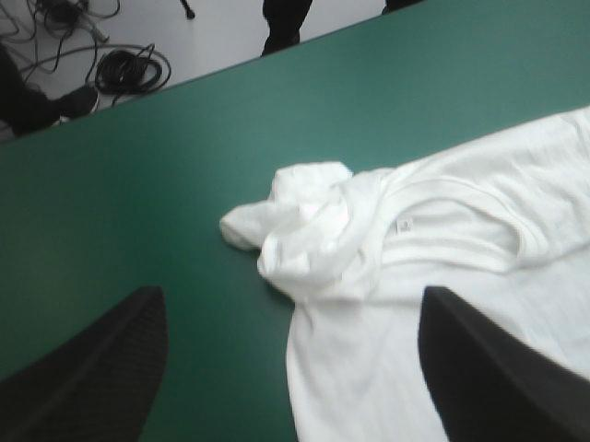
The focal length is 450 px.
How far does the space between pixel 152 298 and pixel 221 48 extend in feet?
5.398

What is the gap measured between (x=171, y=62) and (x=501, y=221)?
144.7cm

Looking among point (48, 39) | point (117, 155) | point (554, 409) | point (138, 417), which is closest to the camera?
point (554, 409)

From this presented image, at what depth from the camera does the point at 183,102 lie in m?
0.504

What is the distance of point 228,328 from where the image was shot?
1.306 feet

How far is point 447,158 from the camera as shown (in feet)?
1.428

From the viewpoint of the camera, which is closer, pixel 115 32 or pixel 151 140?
pixel 151 140

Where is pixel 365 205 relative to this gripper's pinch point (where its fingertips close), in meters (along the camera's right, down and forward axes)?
(0.063, -0.025, 0.273)

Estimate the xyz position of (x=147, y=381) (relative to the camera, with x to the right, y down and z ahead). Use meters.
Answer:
(-0.033, 0.042, 0.106)

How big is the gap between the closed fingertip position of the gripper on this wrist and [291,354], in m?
0.283

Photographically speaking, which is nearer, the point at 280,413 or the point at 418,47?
the point at 280,413

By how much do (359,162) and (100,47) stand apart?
4.947 feet

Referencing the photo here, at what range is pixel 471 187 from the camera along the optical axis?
0.423 metres

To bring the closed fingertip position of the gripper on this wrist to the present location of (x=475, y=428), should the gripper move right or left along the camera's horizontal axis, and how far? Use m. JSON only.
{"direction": "right", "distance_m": 0.034}

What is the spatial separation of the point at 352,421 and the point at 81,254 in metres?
0.285

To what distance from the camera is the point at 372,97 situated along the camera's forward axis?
19.40 inches

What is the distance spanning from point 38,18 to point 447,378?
80.43 inches

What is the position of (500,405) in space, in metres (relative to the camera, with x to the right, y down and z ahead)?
(0.036, 0.035, 0.078)

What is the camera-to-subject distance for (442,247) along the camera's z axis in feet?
1.364

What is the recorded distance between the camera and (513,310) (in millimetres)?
390

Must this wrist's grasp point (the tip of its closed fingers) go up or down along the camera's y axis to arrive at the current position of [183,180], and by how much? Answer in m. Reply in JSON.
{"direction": "up", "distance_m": 0.049}

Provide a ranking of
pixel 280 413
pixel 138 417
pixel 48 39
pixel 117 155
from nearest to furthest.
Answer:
pixel 138 417 → pixel 280 413 → pixel 117 155 → pixel 48 39

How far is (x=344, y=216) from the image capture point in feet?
1.273

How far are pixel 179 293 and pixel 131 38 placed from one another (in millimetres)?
1520

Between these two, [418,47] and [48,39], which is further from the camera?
[48,39]

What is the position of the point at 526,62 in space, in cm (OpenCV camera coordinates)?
(25.6, -14.8, 50.0)

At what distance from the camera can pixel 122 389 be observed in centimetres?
9.3
